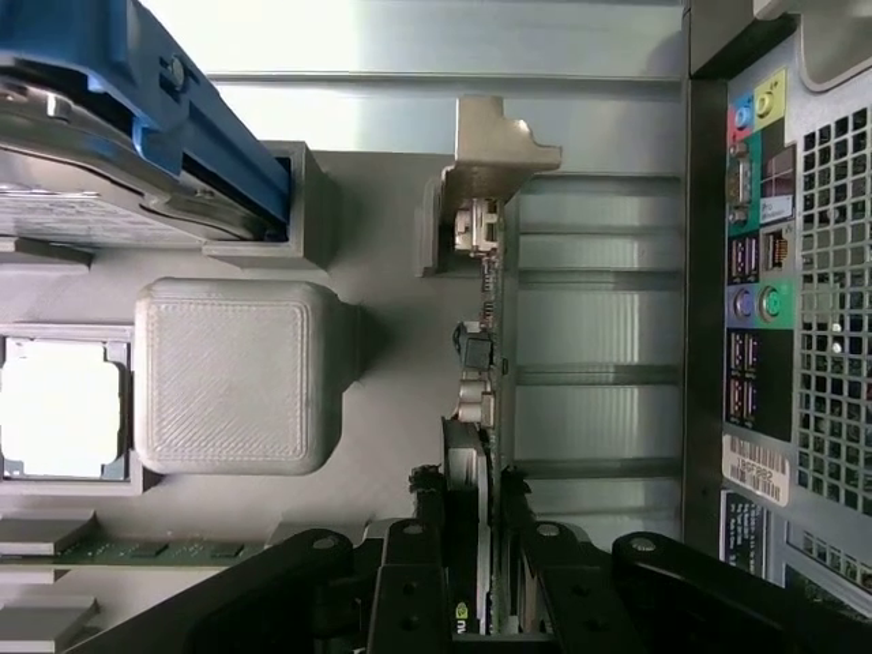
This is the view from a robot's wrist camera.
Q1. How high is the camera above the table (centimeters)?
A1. around 21.7 cm

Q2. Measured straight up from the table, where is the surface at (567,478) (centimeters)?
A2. around 0.0 cm

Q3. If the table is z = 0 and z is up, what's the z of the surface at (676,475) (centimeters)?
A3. around 0.0 cm

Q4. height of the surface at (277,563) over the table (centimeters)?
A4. around 12.4 cm

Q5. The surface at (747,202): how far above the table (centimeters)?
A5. around 3.2 cm

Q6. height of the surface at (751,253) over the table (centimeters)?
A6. around 3.3 cm

